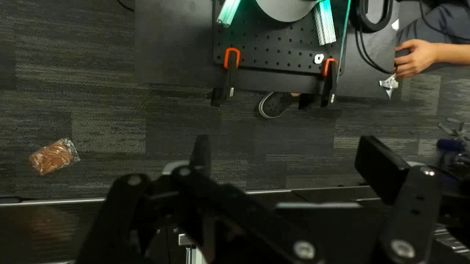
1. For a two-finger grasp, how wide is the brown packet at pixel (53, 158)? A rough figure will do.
Approximately 5 in
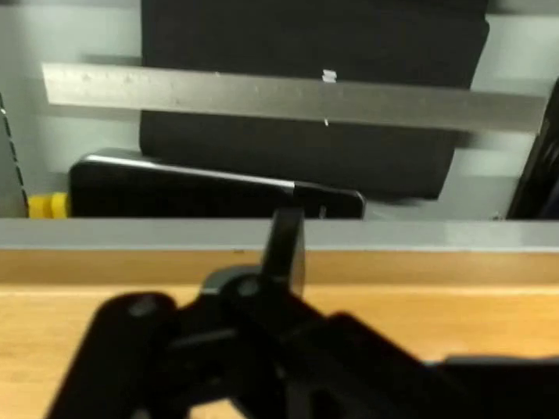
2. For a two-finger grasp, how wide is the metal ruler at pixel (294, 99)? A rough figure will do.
Approximately 1 in
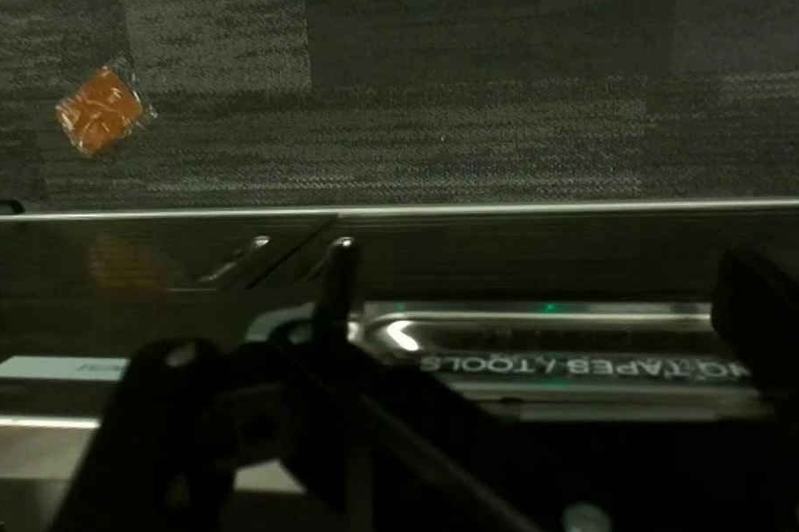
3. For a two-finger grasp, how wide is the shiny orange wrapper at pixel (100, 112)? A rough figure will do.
Approximately 5 in
